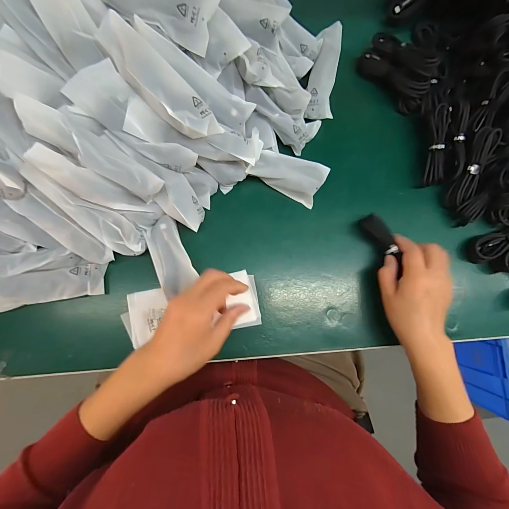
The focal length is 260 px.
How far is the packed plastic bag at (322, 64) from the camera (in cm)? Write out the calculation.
Opposite edges: (329, 26), (318, 120)
Real span ~ 14.1 cm
Apparent span = sqrt((329 - 318)**2 + (120 - 26)**2) = 95 px
Distance from the camera = focal length * real span / apparent span = 260 * 14.1 / 95 = 38.6 cm
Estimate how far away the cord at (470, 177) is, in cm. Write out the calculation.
Opposite edges: (495, 127), (452, 216)
Real span ~ 14.0 cm
Apparent span = sqrt((495 - 452)**2 + (216 - 127)**2) = 99 px
Distance from the camera = focal length * real span / apparent span = 260 * 14.0 / 99 = 36.8 cm
